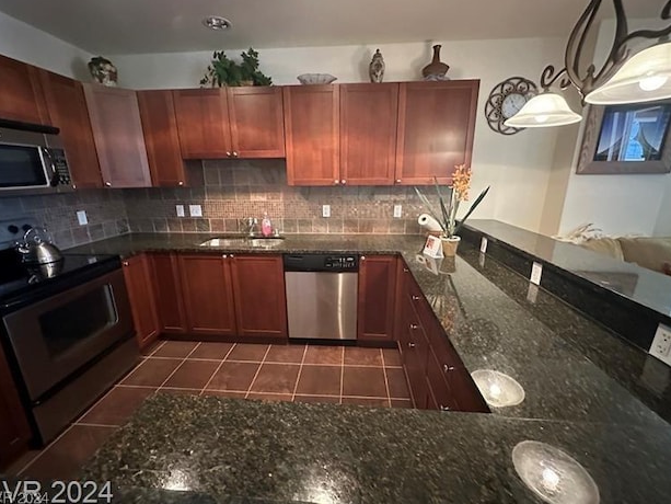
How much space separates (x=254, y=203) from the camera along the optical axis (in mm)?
2853

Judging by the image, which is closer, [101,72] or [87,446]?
[87,446]

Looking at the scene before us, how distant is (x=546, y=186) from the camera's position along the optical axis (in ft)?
8.80

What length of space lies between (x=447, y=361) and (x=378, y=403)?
3.27 ft

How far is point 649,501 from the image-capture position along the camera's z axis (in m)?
0.51

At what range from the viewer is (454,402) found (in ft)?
3.47

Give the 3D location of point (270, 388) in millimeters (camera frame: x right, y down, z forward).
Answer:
(-481, 1007, 2081)

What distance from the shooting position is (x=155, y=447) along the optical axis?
60cm

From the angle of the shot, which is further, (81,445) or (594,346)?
(81,445)

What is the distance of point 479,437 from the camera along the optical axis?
25.0 inches

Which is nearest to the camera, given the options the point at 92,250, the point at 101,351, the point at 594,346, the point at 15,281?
the point at 594,346

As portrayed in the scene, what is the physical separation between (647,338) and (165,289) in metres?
3.04

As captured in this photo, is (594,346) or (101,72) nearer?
(594,346)

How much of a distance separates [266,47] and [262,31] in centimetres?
32

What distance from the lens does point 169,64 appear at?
2622 mm

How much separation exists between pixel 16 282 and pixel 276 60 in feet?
8.22

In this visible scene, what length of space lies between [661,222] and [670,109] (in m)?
0.94

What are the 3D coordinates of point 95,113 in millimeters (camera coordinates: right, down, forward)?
(-1943, -1121, 2237)

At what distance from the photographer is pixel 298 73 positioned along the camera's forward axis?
2585mm

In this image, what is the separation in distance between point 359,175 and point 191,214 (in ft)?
5.87

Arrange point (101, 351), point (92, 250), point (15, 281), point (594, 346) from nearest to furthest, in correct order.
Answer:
point (594, 346), point (15, 281), point (101, 351), point (92, 250)

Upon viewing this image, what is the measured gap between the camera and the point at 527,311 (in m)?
1.26

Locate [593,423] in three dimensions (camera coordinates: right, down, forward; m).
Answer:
(0.61, 0.41, 0.68)
